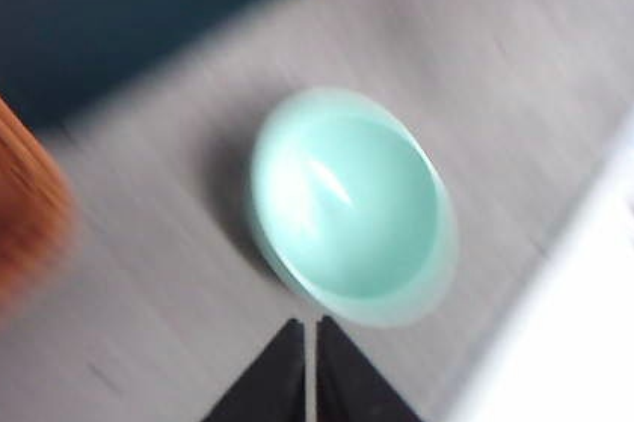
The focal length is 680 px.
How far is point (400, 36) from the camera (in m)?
0.511
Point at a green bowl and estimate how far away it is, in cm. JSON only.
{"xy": [352, 219], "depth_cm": 43.7}
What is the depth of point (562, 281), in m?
0.502
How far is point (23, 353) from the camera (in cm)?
33.5
